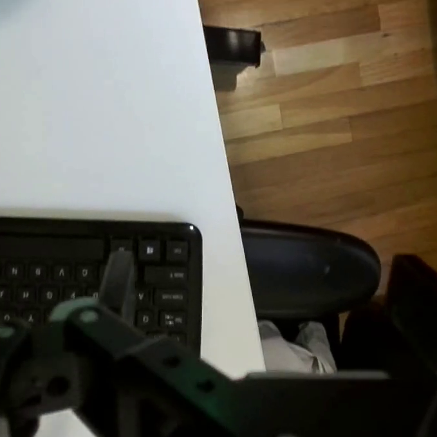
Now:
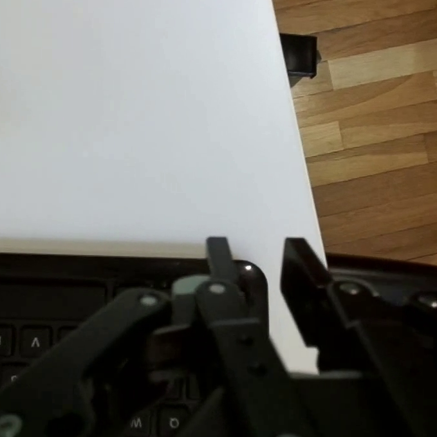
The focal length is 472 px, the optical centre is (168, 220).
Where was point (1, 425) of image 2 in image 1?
on the gripper
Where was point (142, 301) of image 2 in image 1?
on the gripper
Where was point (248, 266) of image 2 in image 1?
[191, 227]
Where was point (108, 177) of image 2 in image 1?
[104, 170]
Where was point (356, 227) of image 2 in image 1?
[292, 195]
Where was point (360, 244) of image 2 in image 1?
[294, 209]
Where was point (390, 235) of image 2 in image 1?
[319, 201]
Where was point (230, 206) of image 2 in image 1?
[180, 189]
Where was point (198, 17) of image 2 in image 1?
[161, 68]
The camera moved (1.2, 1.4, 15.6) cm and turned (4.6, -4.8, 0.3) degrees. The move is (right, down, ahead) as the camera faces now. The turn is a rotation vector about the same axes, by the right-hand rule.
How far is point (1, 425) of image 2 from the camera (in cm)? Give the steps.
Match in image 1: it moves with the camera, so can't triangulate
Depth by eye ~ 8.1 cm
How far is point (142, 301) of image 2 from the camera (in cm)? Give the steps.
Match in image 1: it moves with the camera, so can't triangulate
Depth by eye ~ 12.0 cm
